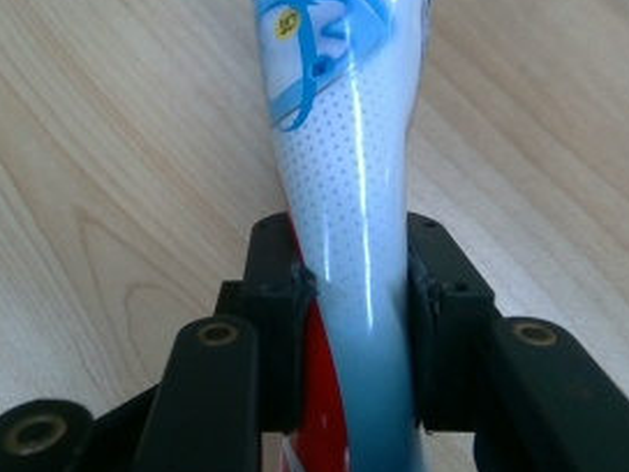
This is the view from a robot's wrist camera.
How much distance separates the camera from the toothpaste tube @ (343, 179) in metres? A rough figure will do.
0.08 m
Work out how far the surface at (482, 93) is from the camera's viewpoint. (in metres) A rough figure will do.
0.17 m
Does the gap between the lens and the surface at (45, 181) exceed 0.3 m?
nope
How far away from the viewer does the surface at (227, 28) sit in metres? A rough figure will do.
0.17 m
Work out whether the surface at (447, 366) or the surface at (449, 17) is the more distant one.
the surface at (449, 17)
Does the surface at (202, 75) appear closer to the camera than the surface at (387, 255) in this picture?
nope
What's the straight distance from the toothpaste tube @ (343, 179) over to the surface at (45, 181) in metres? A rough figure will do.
0.12 m
